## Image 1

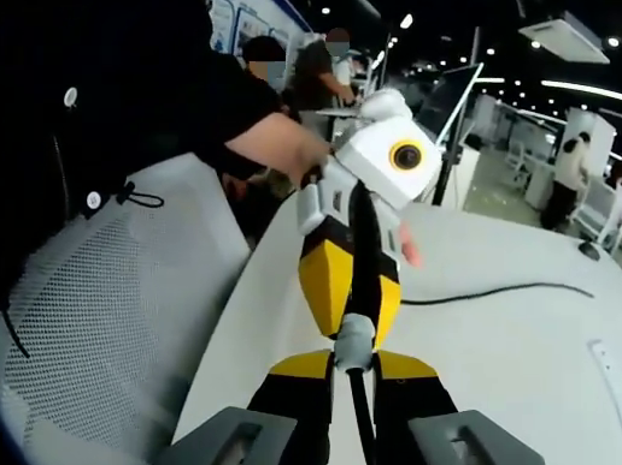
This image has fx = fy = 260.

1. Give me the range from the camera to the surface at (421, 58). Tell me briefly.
The depth is 3.573 m.
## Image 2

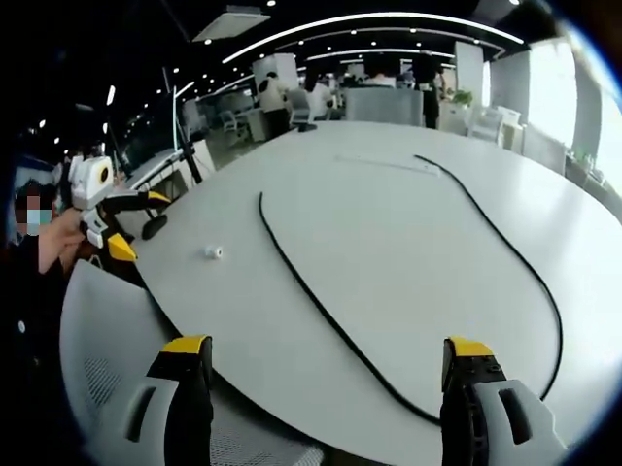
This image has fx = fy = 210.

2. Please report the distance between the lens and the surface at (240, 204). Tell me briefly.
I'd estimate 0.467 m.
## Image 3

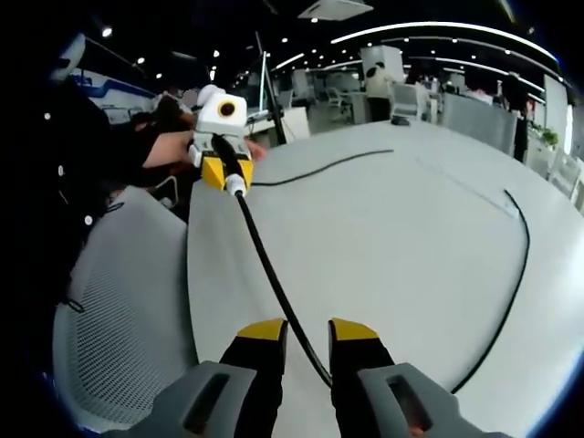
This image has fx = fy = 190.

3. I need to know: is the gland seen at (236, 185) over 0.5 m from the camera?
No.
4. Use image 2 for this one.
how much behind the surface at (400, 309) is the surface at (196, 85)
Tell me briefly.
By about 3.129 m.
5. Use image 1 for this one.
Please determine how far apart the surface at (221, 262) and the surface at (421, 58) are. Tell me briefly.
It's about 5.039 m.
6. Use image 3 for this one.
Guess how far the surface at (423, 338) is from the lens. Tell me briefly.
Around 0.145 m.
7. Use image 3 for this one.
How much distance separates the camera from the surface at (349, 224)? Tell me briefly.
I'd estimate 0.301 m.
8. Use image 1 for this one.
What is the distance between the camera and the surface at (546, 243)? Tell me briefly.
0.490 m.
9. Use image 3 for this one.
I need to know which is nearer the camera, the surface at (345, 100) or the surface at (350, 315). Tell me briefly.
The surface at (350, 315) is closer.
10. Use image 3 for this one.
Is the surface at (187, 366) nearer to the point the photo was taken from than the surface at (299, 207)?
Yes.
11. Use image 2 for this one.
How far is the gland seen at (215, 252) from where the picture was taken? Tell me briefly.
Close to 0.337 m.
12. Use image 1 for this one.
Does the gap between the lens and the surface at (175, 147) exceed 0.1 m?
Yes.
